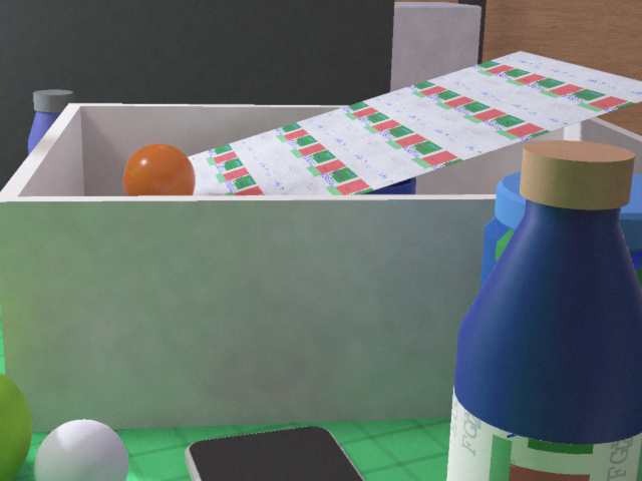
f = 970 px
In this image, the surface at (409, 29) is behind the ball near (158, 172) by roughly 2.104 metres.
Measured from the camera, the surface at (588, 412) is 0.259 metres away.
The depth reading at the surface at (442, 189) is 0.786 metres.
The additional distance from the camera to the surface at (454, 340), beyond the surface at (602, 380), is 0.247 metres.
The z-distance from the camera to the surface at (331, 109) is 0.755 metres.
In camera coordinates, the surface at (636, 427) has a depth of 0.267 metres.
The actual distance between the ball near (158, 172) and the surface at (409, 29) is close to 2.199 metres.
